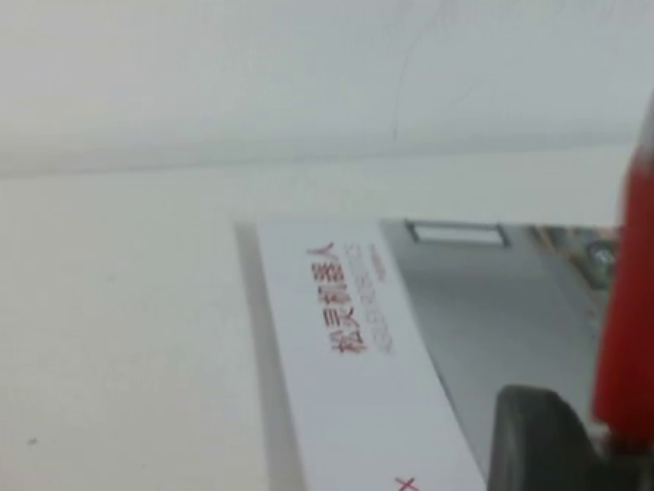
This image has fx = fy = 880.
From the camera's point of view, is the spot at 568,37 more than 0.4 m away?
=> yes
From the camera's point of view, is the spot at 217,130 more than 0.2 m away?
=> yes
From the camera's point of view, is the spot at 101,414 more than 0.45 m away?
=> no
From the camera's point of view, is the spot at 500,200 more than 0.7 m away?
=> no
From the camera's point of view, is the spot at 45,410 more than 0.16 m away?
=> yes
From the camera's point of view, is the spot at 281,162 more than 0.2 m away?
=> yes
